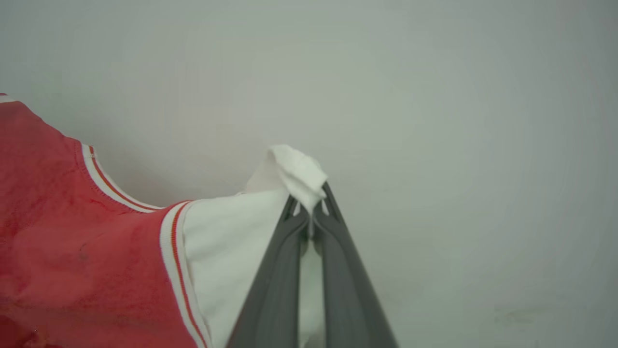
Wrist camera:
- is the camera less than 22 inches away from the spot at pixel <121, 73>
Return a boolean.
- True
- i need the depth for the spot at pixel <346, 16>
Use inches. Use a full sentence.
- Along the camera's viewing axis, the spot at pixel <346, 16> is 8.9 inches out.
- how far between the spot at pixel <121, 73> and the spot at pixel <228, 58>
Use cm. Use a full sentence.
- The actual distance between the spot at pixel <121, 73> and the spot at pixel <228, 58> is close to 13.7 centimetres.
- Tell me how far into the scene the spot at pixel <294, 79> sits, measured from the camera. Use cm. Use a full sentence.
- In camera coordinates, the spot at pixel <294, 79> has a depth of 25.6 centimetres.
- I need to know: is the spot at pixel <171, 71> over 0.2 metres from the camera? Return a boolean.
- True
